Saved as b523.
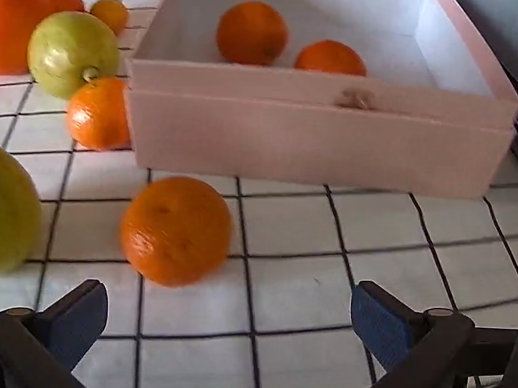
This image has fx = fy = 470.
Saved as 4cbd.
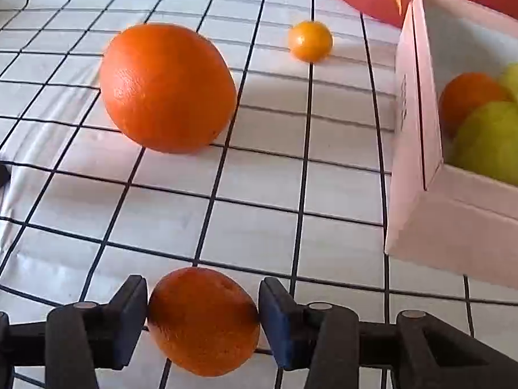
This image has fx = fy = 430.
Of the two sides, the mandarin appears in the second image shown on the left.
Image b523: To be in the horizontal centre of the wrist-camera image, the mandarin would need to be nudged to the right.
